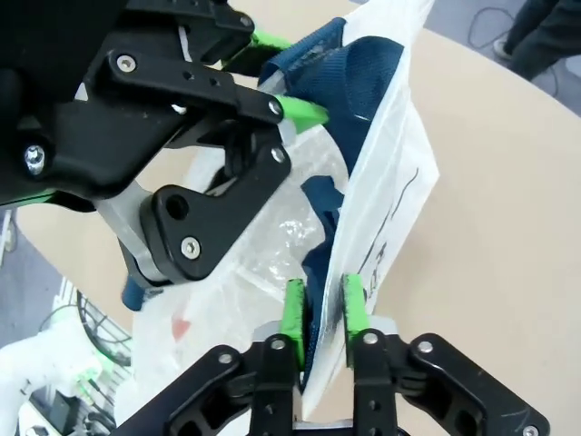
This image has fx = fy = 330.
[request] What's the depth to the point at (67, 240)?
[reply] It's roughly 472 mm from the lens.
[request] Say the depth of the point at (451, 191).
[reply] 372 mm or so.
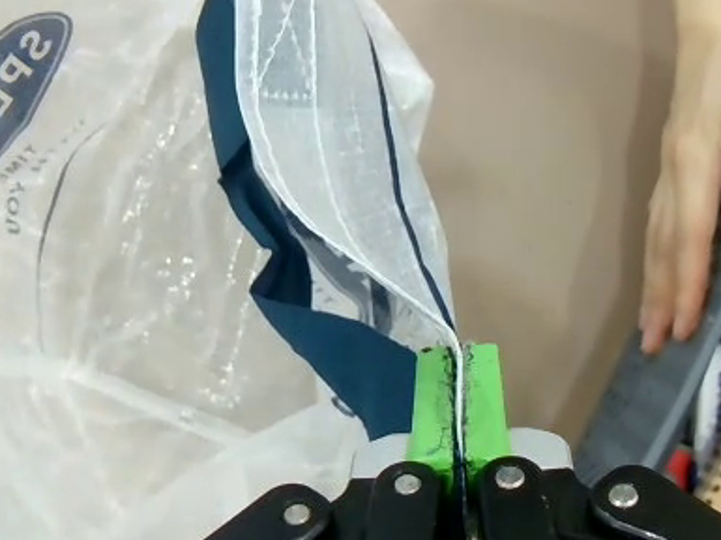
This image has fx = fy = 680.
[request] What's the depth to the point at (478, 222)?
[reply] It's roughly 376 mm from the lens.
[request] Say the depth of the point at (662, 119).
[reply] 370 mm or so.
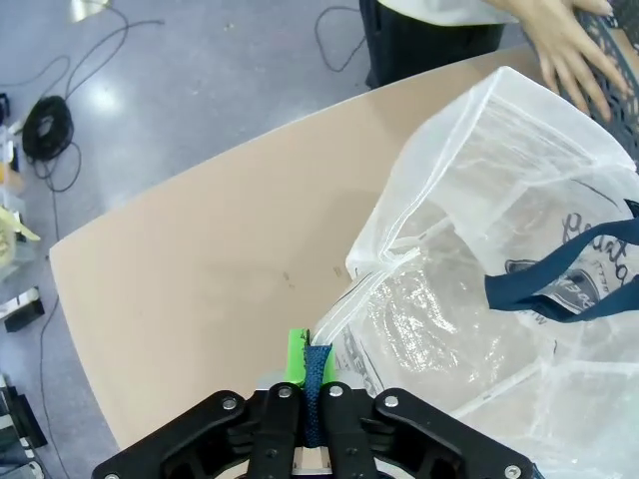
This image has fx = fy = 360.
[request] What's the depth to the point at (77, 219)?
[reply] It's roughly 1395 mm from the lens.
[request] Say the depth of the point at (154, 75).
[reply] 1423 mm or so.
